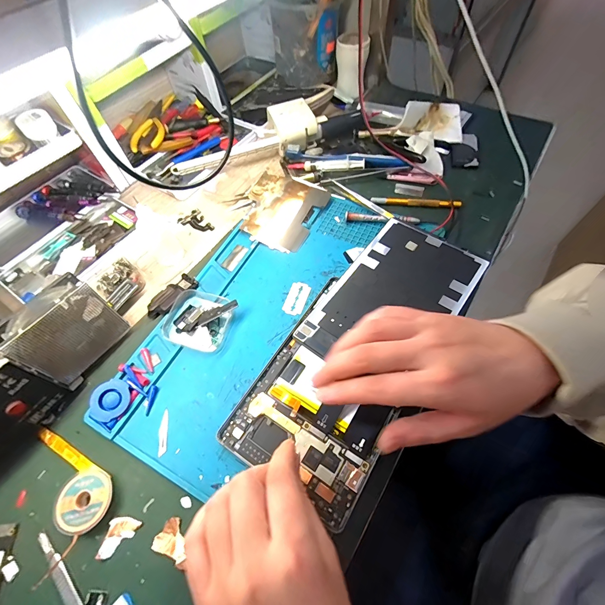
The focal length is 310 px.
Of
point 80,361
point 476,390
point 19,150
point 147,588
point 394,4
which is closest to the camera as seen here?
point 476,390

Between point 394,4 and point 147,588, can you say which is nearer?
point 147,588

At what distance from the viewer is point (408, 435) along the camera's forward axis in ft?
0.711

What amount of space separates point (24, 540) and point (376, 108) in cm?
66.7

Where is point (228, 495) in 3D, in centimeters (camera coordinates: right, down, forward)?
(-4.6, 12.0, 19.5)

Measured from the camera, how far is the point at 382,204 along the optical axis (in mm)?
425

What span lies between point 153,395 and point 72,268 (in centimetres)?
21.9

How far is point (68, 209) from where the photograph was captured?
425mm

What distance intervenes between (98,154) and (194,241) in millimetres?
174

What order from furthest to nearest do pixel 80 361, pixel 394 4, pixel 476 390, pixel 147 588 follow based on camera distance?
1. pixel 394 4
2. pixel 80 361
3. pixel 147 588
4. pixel 476 390

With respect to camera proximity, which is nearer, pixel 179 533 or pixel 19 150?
pixel 179 533

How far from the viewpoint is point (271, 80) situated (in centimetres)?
57.5

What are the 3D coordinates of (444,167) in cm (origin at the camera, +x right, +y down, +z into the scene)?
(20.3, -19.3, 44.8)

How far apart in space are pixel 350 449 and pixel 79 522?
0.732ft

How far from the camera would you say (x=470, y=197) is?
41.6 cm

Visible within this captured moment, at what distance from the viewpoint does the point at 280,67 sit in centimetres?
56.1

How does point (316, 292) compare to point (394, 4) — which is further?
point (394, 4)

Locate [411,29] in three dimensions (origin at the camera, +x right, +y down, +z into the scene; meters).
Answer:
(0.162, -0.407, 0.467)

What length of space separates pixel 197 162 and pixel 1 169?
0.222 meters

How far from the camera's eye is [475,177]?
0.434 metres

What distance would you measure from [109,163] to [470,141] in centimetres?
52.4

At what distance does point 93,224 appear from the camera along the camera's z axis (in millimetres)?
439

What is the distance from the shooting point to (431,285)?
0.340 metres
